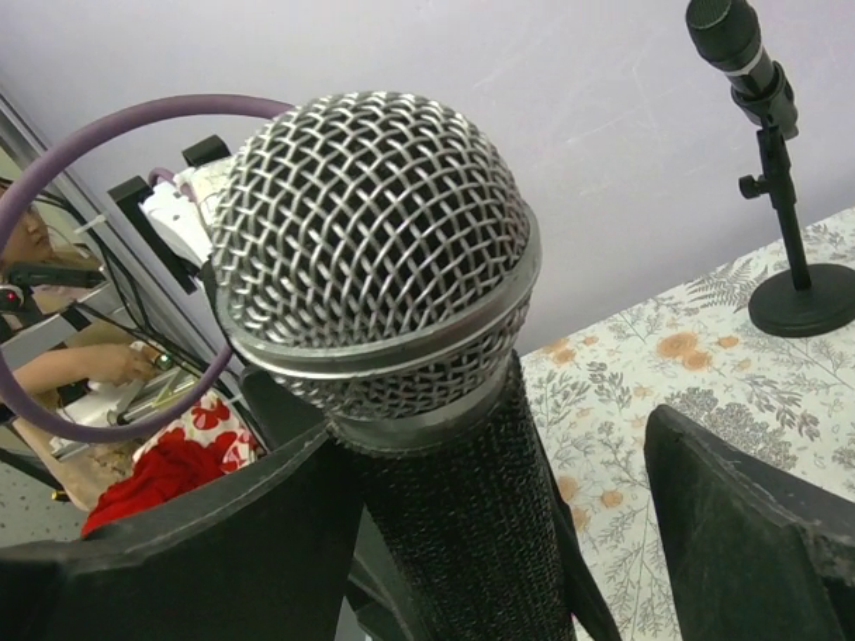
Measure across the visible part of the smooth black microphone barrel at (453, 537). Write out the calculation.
Actual size ~ 3.8 cm
Endpoints: (393, 554), (551, 512)
Size in pixels = sqrt((551 - 393)**2 + (554 - 512)**2) = 163 px
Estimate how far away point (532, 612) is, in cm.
15.1
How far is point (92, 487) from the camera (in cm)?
143.8
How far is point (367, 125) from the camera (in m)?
0.089
